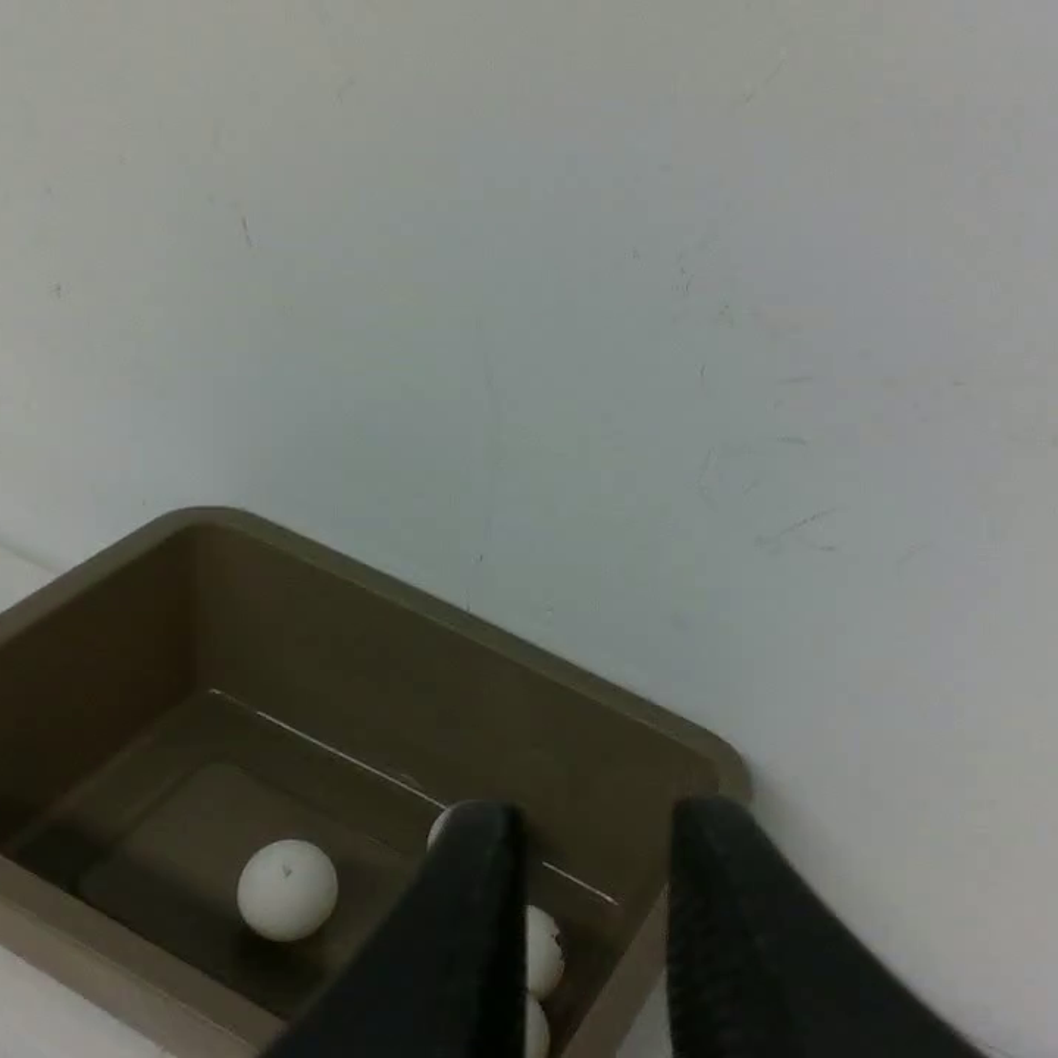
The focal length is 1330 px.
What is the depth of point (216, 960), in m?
0.56
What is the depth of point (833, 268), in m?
0.47
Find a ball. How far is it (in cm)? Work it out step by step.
Position in the image: (285, 883)
Edges: (250, 927), (324, 854)
Size in the image = √((324 − 250)² + (927 − 854)²) = 104 px
Real size ≈ 4.2 cm
Distance from the camera = focal length × real size / size in the image = 1330 × 4.2 / 104 = 53.7 cm
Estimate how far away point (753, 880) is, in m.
0.10
